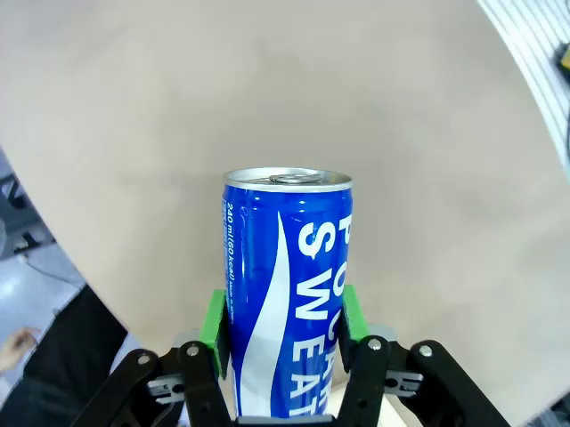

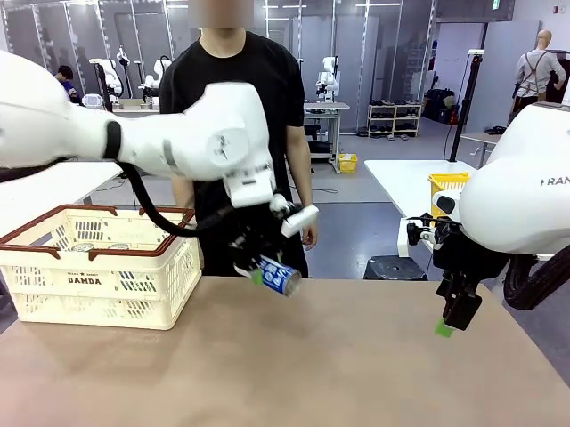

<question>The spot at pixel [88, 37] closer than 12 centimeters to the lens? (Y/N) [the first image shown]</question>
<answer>N</answer>
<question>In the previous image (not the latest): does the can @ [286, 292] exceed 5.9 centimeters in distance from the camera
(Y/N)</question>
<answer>Y</answer>
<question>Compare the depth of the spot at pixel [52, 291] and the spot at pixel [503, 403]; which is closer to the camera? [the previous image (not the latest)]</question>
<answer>spot at pixel [503, 403]</answer>
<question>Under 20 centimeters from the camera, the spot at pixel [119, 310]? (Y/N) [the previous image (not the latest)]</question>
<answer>N</answer>
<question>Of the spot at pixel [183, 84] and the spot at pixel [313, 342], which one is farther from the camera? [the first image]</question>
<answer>spot at pixel [183, 84]</answer>
